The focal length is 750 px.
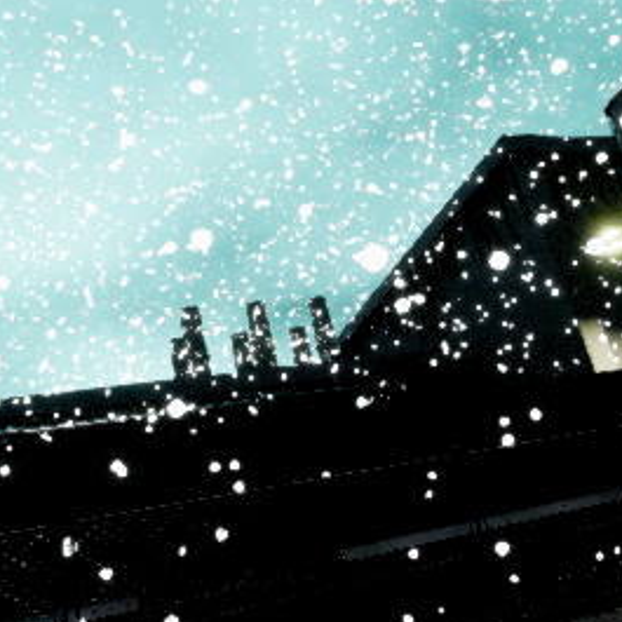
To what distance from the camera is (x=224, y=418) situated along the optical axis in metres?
30.5

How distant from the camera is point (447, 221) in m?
32.7

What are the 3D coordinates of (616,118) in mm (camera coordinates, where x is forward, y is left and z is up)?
(5440, -2305, 1461)

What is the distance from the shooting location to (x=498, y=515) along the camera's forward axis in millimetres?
14034

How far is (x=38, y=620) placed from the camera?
37.4 feet

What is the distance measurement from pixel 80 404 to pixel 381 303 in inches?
669

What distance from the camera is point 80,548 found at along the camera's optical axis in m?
12.0

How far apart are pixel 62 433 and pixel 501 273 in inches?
721

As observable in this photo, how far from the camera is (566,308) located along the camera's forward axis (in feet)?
87.3

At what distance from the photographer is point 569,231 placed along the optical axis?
93.1 ft

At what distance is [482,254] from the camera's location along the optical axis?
3221 cm

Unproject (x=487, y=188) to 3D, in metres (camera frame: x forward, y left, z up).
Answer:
(30.54, -7.38, 5.16)

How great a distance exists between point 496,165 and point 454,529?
18658 mm

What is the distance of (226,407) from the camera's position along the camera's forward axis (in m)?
30.7

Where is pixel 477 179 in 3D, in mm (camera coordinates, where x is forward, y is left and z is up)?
(27801, -6359, 5051)
